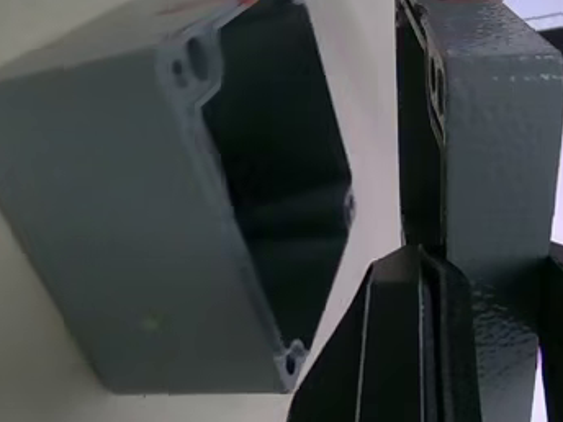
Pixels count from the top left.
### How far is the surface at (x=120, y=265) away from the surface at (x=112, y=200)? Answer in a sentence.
The actual distance between the surface at (x=120, y=265) and the surface at (x=112, y=200) is close to 0.013 m.

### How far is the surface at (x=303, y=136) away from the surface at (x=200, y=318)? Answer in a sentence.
The actual distance between the surface at (x=303, y=136) and the surface at (x=200, y=318) is close to 0.065 m.

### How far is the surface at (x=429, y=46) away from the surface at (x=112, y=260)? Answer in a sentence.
The actual distance between the surface at (x=429, y=46) and the surface at (x=112, y=260) is close to 0.066 m.

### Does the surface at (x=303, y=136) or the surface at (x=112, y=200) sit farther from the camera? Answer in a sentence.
Depth comparison of the surface at (x=303, y=136) and the surface at (x=112, y=200): the farther is the surface at (x=303, y=136).

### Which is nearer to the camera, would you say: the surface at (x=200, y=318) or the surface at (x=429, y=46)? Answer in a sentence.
When the surface at (x=200, y=318) and the surface at (x=429, y=46) are compared by distance to the camera, the closer is the surface at (x=429, y=46).

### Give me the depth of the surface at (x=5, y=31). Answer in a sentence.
The surface at (x=5, y=31) is at a depth of 0.120 m.

